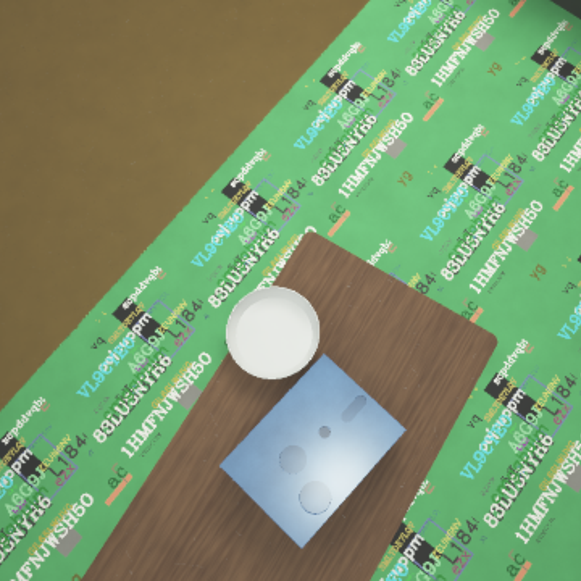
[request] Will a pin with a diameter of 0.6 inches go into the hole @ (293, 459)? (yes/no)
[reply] yes
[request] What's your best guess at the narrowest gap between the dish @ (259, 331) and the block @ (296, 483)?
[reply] 0.4 inches
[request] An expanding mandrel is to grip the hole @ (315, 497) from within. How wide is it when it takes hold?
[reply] 1.5 inches
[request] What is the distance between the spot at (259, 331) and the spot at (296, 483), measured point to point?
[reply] 7.8 inches
